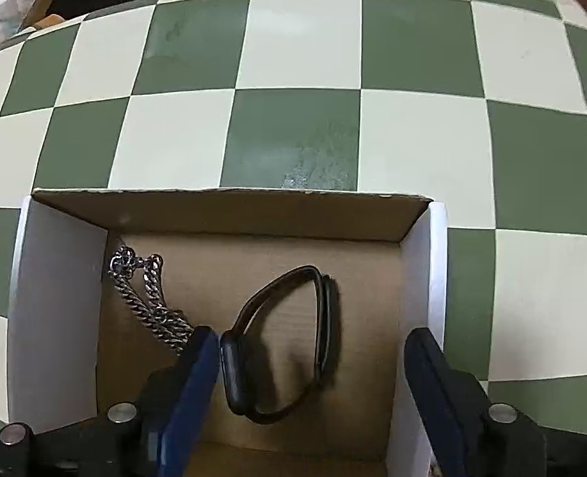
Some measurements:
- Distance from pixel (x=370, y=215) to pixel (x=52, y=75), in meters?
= 0.279
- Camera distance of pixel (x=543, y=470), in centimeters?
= 5.3
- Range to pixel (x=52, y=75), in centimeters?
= 25.8
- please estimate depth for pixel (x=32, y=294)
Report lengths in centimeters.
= 15.6
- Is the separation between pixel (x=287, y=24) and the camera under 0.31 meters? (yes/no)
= Yes.
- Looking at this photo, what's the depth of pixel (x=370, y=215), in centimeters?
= 15.2
